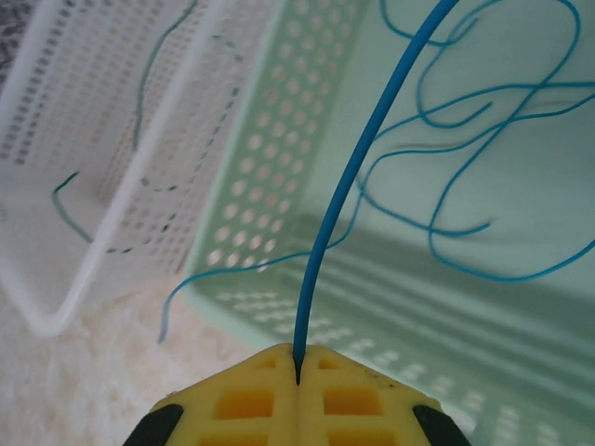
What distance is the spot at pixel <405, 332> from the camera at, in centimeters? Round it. It's 22 cm away.
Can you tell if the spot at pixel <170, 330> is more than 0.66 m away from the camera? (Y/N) N
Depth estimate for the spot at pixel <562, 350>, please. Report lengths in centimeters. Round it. It's about 18 cm away.
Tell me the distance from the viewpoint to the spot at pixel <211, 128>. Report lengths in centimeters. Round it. Around 25 cm.
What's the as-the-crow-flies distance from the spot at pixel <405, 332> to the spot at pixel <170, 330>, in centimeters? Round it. 21 cm
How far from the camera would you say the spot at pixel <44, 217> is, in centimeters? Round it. I'd say 35 cm.
